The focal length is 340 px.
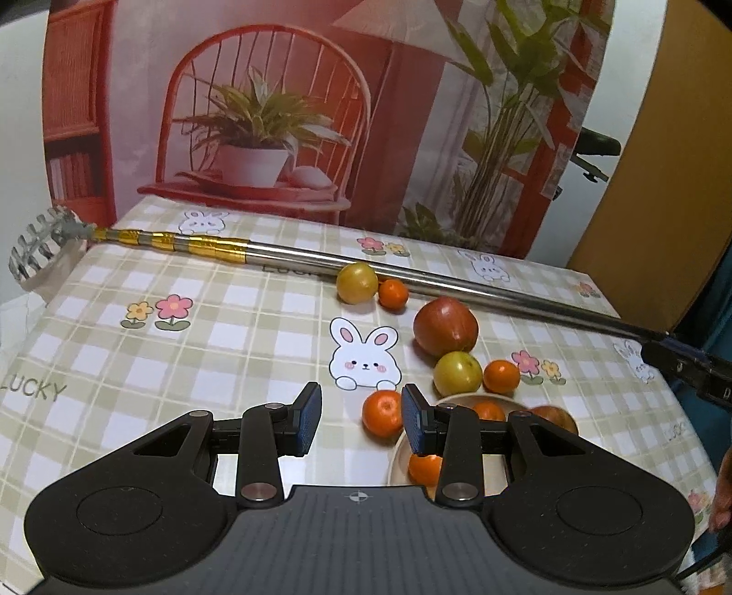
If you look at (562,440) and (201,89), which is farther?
(201,89)

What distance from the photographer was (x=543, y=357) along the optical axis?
40.2 centimetres

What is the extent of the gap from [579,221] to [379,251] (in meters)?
0.95

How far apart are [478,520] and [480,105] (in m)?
0.74

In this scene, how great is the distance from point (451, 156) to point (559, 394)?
532 mm

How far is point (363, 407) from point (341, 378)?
4.8 cm

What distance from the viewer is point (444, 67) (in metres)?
0.53

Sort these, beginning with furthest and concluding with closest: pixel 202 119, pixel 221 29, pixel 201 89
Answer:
1. pixel 202 119
2. pixel 201 89
3. pixel 221 29

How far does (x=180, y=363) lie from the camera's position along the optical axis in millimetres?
280

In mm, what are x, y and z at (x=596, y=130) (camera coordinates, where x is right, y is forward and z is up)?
(849, 882, 641)

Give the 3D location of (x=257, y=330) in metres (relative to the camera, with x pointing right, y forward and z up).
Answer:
(-0.103, 0.336, -0.021)

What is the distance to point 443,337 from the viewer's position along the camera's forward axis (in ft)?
1.08

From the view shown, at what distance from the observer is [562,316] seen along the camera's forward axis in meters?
0.46

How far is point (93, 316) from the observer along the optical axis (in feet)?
0.94

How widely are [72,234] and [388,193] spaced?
2.019 feet

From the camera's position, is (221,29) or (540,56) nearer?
(221,29)

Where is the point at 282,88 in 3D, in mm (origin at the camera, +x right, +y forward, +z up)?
(-141, 526, 408)

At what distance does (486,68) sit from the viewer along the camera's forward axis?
53.3cm

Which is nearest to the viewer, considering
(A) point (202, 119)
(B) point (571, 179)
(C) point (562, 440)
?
(C) point (562, 440)

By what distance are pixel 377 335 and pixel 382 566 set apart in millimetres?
328

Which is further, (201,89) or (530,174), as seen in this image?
(530,174)

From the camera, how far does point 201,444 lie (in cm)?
7.4

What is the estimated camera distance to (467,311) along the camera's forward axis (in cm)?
34.4
